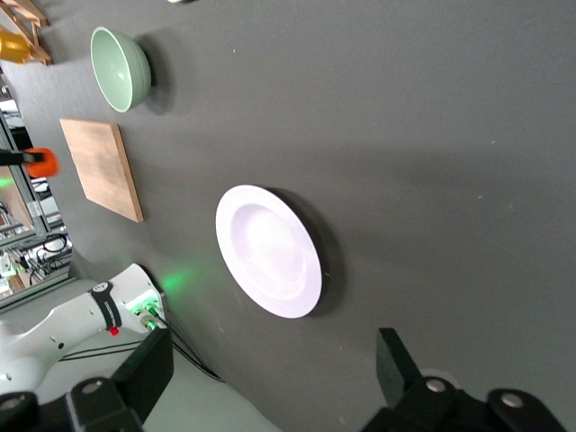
[request] is point x=18, y=202 closer than 900 mm to the camera
(yes/no)
[reply] No
[request] What's the range from the camera to point x=433, y=386? Roughly is fine.
[reply] 103 mm
[request] Does point x=231, y=346 appear closer to the camera than point x=388, y=72 in this picture? (yes/no)
[reply] No
[request] Point x=67, y=197 vs point x=544, y=82: how much deeper into the scene is the first? Roughly is fine.
[reply] 972 mm
[request] Compute the norm of the vector from point x=388, y=72 to point x=433, y=386. Roughly is fine.
[reply] 311 mm
[request] Less than 430 mm from the camera: is that where point x=535, y=49 is? (yes/no)
[reply] Yes
[request] Tell me the distance between point x=535, y=49 and point x=544, y=82. Roughly is fine.
[reply] 25 mm
[request] I need the actual distance from point x=18, y=202 to point x=231, y=346, not the on-screen one. Roughly is fine.
[reply] 1952 mm
